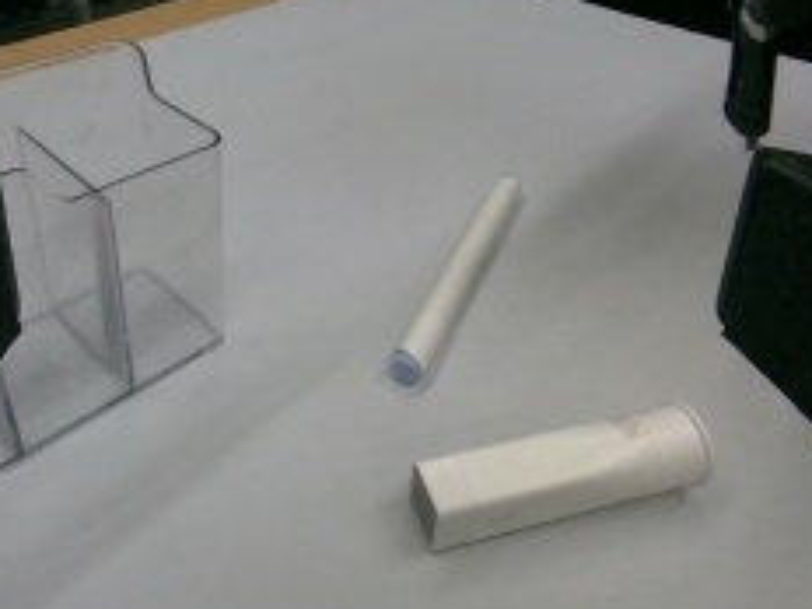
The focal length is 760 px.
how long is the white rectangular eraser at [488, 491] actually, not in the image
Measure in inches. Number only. 4
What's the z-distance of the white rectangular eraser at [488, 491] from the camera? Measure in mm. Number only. 217
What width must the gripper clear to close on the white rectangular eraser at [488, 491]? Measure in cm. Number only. 2
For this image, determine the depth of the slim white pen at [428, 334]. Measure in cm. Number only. 28
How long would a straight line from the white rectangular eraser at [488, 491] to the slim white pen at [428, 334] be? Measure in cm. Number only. 7
